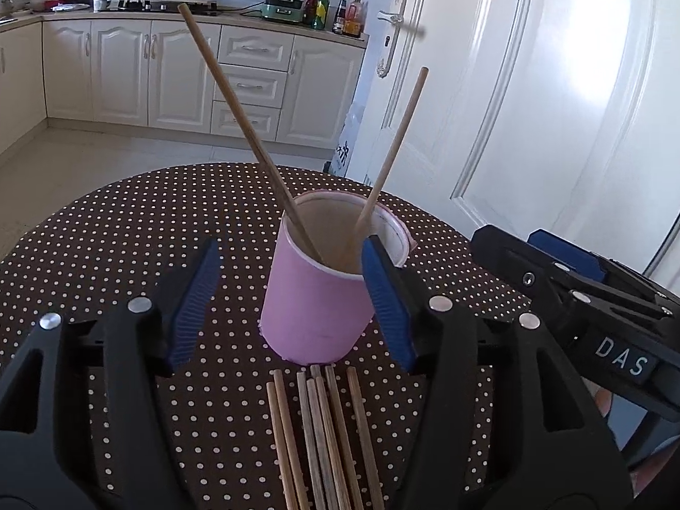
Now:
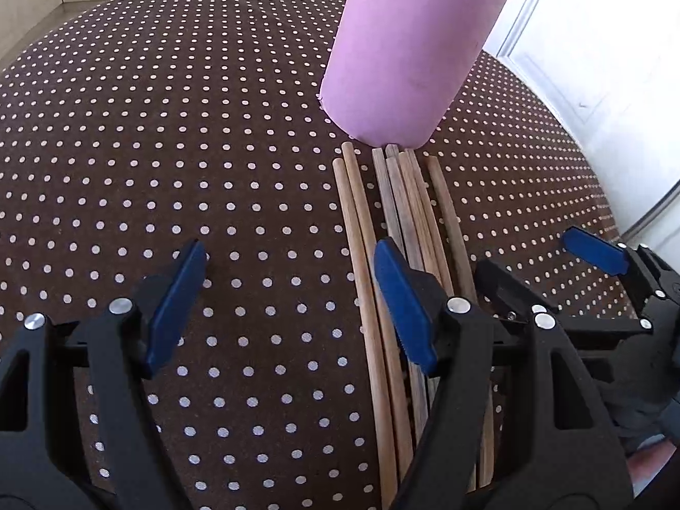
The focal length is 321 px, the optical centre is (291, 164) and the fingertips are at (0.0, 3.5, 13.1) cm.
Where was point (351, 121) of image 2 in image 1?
[282, 349]
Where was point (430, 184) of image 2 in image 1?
[348, 393]
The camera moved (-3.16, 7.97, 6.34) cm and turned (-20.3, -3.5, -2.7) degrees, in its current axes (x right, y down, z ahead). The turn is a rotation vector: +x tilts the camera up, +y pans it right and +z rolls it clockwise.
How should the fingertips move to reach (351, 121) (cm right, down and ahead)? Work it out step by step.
Match in image 1: (282, 349)
Lens distortion: too large to triangulate
Depth by eye ~ 17.7 cm
Right of the camera = (x - centre x) * depth / focal length = (351 - 291) * 17.7 / 321 = 3.3 cm
Down from the camera = (y - centre y) * depth / focal length = (121 - 164) * 17.7 / 321 = -2.4 cm
From the fingertips = (right, down, depth) - fingertips = (3.3, -2.4, 17.7) - (0.0, 3.5, 13.1) = (3.3, -5.9, 4.6) cm
If I closed now, would that point be between the fingertips? no
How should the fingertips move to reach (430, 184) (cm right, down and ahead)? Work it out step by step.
Match in image 1: (348, 393)
Lens distortion: large, but it mostly cancels out here
Without the rotation = (348, 393) rotated by (20.3, 3.5, 2.7) degrees = (351, 255)
Disparity in x = 351 - 430 = -79 px
Pixels from centre = 351 - 291 = 60 px
Depth = (focal length * move right - pixels from centre * move ahead) / disparity = (321 * (-3.16) - 60 * 6.34) / (-79) = (-1014.36 - 380.4) / (-79) = -1394.76 / (-79) = 17.7 cm
Right of the camera ~ 8.2 cm
Down from the camera ~ 1.2 cm
From the fingertips = (right, down, depth) - fingertips = (8.2, 1.2, 17.7) - (0.0, 3.5, 13.1) = (8.2, -2.3, 4.6) cm
If I closed now, would that point be between the fingertips? no
